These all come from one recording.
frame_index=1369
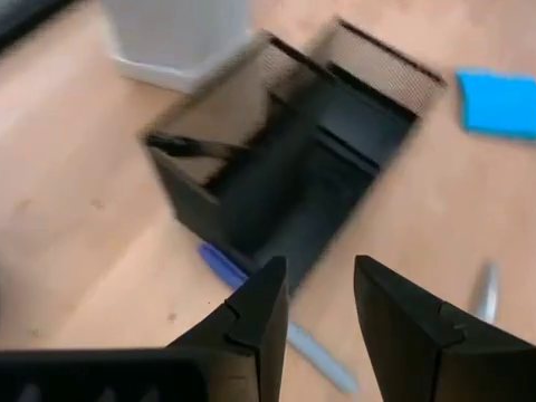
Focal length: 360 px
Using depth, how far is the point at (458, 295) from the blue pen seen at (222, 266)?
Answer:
0.171 meters.
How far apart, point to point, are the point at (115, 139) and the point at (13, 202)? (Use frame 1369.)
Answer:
0.085 meters.
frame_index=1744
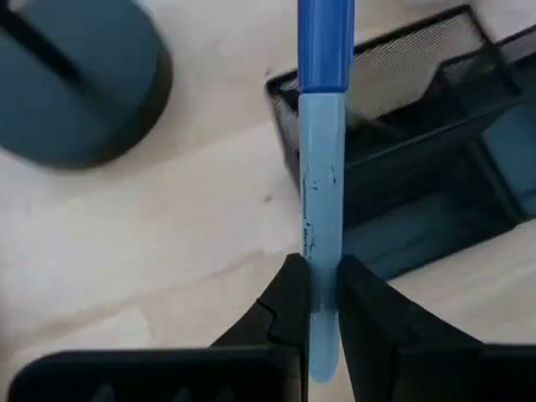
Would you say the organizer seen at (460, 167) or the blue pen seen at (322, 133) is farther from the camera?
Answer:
The organizer.
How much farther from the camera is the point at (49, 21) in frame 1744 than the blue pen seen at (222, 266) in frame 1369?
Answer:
0.040 meters.
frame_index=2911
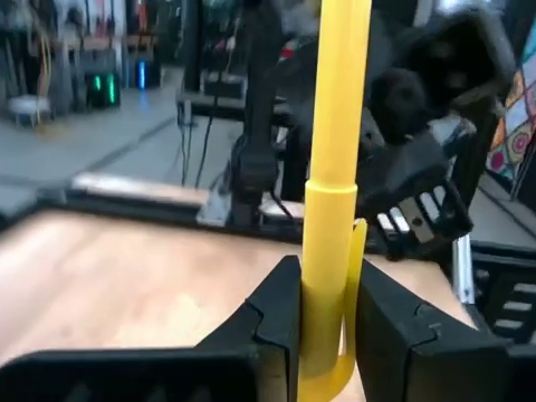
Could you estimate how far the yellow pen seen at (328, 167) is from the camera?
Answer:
0.079 meters.
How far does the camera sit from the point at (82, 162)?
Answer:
3.237 meters.
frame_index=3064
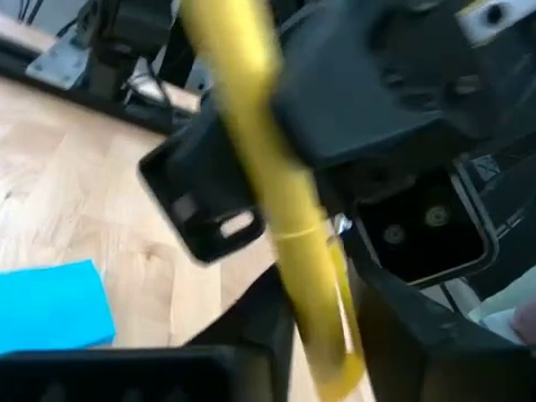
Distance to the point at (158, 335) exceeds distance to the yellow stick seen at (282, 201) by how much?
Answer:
0.214 meters.
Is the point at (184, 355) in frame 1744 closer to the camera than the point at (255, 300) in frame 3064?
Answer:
Yes.
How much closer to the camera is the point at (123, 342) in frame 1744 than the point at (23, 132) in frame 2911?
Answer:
3.581 meters.
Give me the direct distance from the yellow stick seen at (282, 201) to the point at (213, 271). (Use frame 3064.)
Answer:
0.307 meters.
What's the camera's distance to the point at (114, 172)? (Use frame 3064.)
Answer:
0.416 meters.
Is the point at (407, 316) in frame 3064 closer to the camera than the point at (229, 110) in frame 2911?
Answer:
Yes.
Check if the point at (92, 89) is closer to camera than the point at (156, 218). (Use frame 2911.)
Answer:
No.
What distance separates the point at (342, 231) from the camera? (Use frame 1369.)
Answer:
0.272 meters.
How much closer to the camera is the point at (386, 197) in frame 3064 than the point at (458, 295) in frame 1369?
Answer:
0.109 meters.
